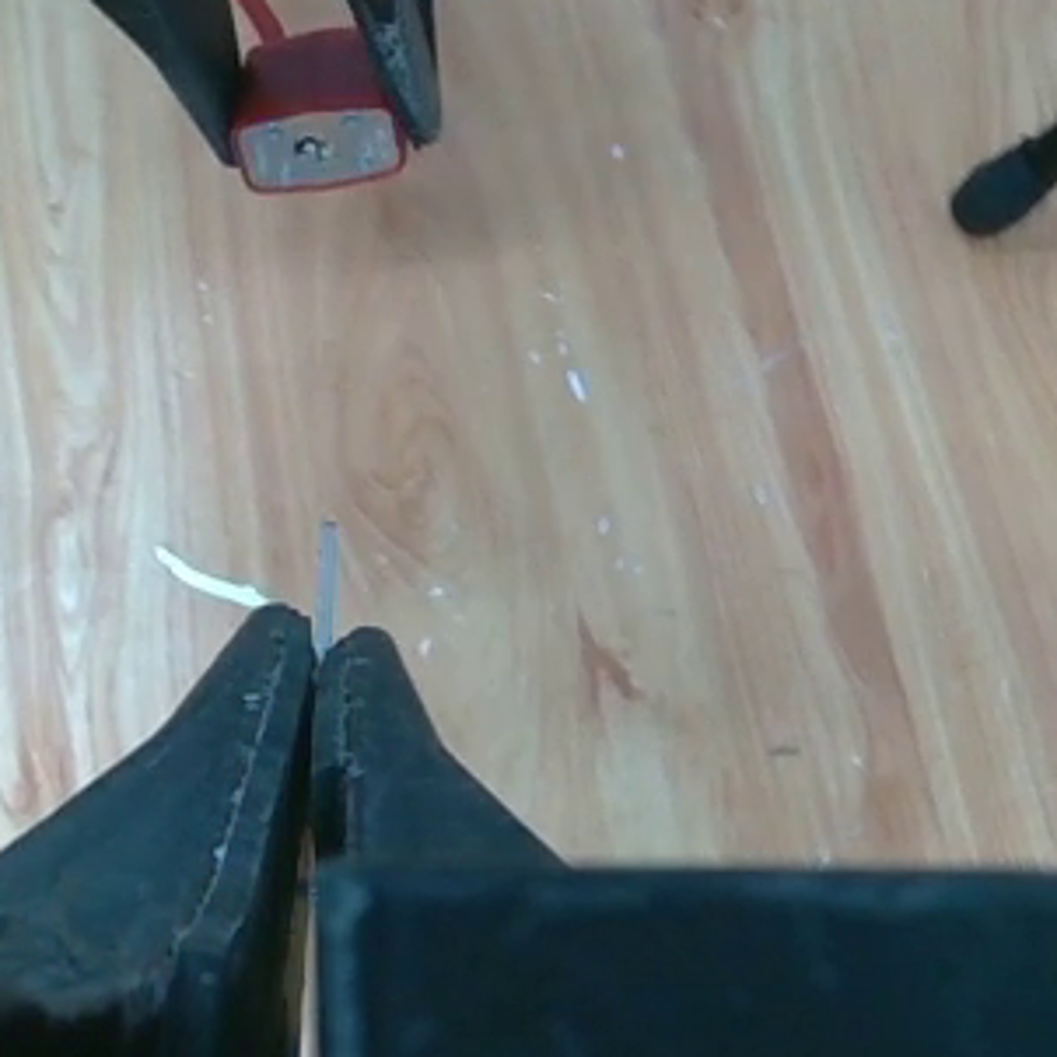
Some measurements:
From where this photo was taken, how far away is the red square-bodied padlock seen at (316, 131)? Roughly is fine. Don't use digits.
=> Two hundred ninety-four millimetres
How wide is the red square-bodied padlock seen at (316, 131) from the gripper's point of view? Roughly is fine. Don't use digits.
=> Twenty-nine millimetres
